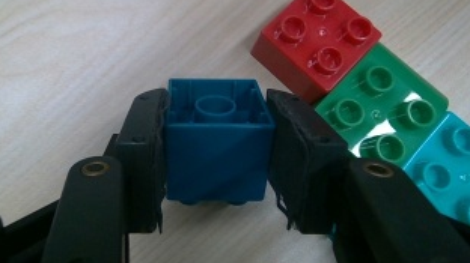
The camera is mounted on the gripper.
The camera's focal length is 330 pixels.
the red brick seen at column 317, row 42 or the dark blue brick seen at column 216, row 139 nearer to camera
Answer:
dark blue brick
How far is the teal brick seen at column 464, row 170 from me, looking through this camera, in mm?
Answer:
102
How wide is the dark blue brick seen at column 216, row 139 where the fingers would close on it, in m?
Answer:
0.027
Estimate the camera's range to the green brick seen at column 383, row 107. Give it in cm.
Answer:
10.7
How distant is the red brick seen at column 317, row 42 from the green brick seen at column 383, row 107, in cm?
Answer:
3.0
